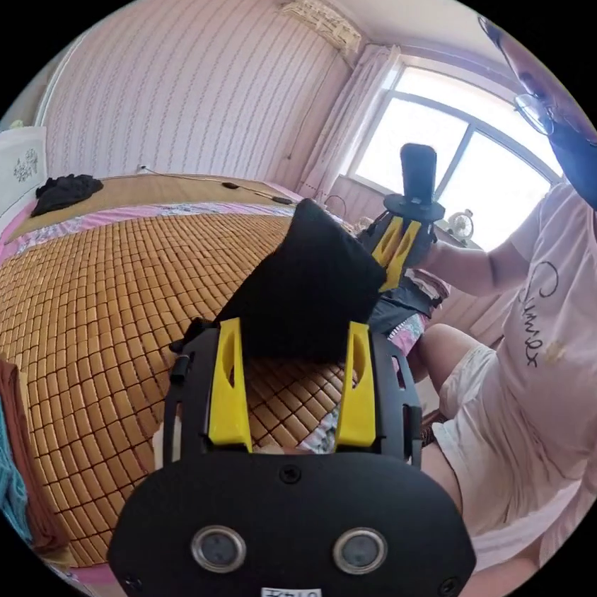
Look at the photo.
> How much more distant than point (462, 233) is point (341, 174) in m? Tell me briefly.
Just about 0.65 m.
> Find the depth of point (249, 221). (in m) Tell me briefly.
Somewhere near 0.81 m.
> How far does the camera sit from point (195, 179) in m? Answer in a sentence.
That's 1.23 m.
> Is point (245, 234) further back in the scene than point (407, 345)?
Yes
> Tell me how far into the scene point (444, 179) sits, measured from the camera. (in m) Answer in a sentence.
Point (444, 179) sits about 1.40 m away.
